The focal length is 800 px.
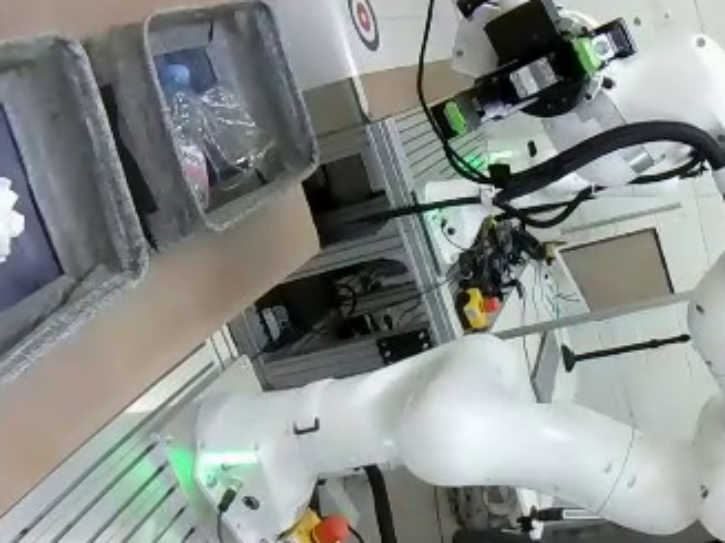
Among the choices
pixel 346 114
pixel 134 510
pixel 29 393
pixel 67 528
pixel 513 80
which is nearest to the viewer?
pixel 513 80

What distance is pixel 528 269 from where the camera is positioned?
2.677 m

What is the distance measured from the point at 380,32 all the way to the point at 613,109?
1490mm

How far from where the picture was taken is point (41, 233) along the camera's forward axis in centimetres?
64.9

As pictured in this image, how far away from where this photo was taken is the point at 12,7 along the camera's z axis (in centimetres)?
66.1

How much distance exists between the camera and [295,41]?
1.864 meters

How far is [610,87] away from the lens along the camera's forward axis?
2.163 ft

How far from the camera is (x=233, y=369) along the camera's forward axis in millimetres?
1108

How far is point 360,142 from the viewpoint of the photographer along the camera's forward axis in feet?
6.541

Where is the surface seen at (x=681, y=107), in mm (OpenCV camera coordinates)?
(275, -149, 658)

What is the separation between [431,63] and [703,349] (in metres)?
1.755

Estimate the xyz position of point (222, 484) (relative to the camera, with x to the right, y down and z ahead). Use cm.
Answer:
(-17.8, 25.9, 96.7)

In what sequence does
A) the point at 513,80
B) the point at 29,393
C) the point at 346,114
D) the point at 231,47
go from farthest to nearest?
the point at 346,114 > the point at 231,47 > the point at 29,393 > the point at 513,80

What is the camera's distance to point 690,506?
779 mm

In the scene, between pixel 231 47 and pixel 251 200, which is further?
pixel 231 47

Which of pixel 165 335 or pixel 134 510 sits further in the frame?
pixel 134 510

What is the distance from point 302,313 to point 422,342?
603 millimetres

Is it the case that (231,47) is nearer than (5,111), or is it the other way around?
(5,111)

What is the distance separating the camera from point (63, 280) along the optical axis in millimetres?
656

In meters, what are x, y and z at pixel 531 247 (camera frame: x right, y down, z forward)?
(0.545, -0.083, 2.583)

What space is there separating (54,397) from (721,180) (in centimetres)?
61.6

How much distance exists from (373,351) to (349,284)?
50.3 cm

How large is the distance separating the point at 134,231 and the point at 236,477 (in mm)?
417
